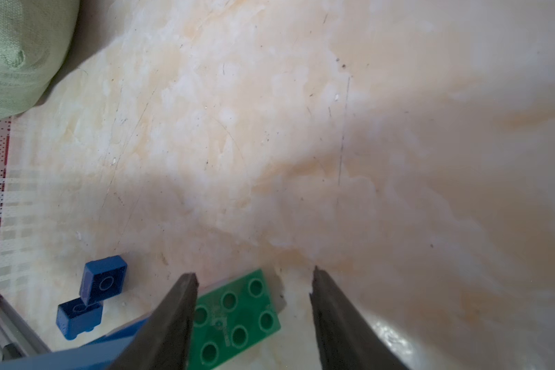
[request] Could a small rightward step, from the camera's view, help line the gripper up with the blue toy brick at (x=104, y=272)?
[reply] no
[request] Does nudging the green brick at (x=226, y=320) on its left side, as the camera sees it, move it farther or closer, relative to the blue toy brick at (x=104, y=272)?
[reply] farther
